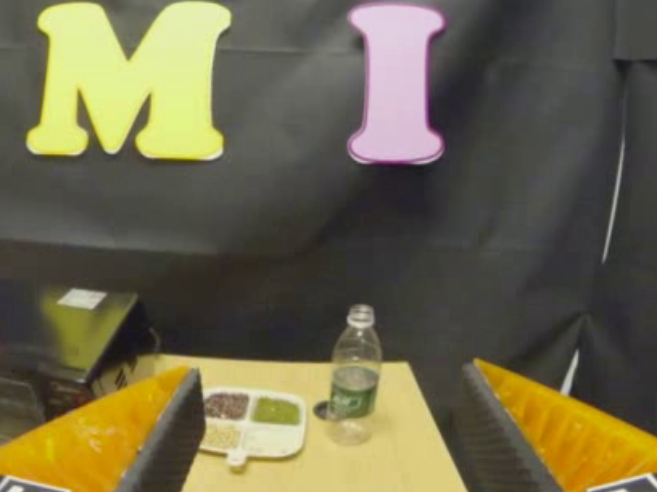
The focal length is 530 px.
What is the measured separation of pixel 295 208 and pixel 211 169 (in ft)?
0.52

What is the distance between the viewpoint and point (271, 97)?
2.663 feet

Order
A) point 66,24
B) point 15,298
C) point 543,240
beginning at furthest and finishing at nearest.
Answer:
point 543,240 > point 66,24 > point 15,298

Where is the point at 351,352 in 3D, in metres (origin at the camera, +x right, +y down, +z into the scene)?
(0.028, 0.148, 0.616)

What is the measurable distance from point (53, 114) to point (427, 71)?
650 millimetres

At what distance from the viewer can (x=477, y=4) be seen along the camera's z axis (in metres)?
0.77

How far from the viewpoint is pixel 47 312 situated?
0.57 meters

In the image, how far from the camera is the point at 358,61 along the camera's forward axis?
802mm

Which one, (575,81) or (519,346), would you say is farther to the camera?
(519,346)

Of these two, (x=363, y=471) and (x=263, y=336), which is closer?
(x=363, y=471)

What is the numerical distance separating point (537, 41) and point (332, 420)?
0.78 meters

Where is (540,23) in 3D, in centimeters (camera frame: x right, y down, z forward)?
(38.8, -44.2, 79.9)

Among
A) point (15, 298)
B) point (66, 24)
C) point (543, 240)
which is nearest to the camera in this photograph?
point (15, 298)

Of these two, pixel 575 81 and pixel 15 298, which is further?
pixel 575 81

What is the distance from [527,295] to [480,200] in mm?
241

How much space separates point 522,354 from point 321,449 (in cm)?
54.3

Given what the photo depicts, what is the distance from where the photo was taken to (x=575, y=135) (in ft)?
2.81

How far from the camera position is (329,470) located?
0.60 metres

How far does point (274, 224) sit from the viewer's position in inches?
34.11

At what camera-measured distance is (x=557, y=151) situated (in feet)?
2.84

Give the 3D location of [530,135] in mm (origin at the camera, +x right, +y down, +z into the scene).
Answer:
(364, -214, 861)

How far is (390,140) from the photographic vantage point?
83.8cm

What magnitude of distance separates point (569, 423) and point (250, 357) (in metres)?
0.88
